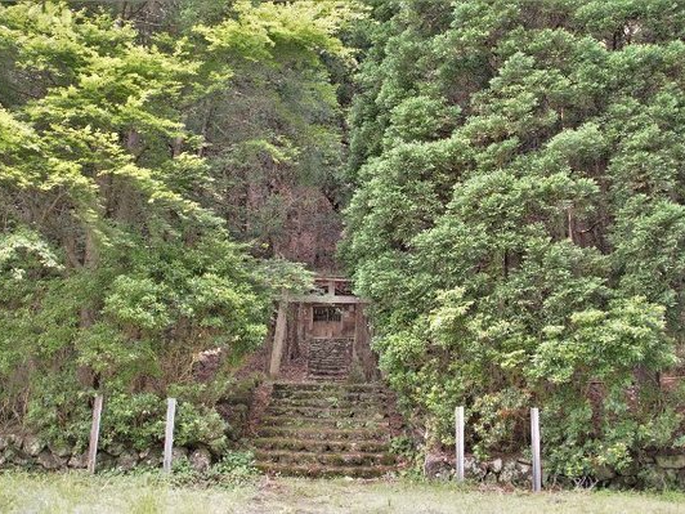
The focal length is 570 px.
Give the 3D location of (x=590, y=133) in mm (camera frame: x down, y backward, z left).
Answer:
(-1720, -8036, -3448)

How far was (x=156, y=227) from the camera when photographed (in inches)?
333

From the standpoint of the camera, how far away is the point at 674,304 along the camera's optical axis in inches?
290

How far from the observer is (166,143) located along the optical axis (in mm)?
9480

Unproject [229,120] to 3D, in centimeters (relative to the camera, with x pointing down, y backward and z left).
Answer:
(-253, -1057, 209)

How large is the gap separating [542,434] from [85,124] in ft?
24.8

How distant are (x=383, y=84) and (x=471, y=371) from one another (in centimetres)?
522

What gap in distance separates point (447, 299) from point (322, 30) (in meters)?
4.29

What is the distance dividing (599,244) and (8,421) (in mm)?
9287

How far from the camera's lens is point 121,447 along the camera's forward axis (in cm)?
819

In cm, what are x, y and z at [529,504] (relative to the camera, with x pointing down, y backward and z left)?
(271, -633, -206)

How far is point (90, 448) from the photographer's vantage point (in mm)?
7860

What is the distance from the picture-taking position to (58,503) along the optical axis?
16.7 ft

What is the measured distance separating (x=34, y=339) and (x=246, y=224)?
227 inches

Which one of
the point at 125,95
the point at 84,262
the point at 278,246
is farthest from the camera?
the point at 278,246

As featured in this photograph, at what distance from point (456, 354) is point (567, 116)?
3.96m

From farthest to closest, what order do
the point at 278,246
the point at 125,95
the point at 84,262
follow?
1. the point at 278,246
2. the point at 84,262
3. the point at 125,95

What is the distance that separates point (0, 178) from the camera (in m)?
7.25

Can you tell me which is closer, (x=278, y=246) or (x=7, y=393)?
(x=7, y=393)

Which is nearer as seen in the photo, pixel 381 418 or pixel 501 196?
pixel 501 196

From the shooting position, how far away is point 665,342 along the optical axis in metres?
7.30

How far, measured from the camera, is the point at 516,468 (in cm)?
779

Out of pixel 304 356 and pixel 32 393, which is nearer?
pixel 32 393
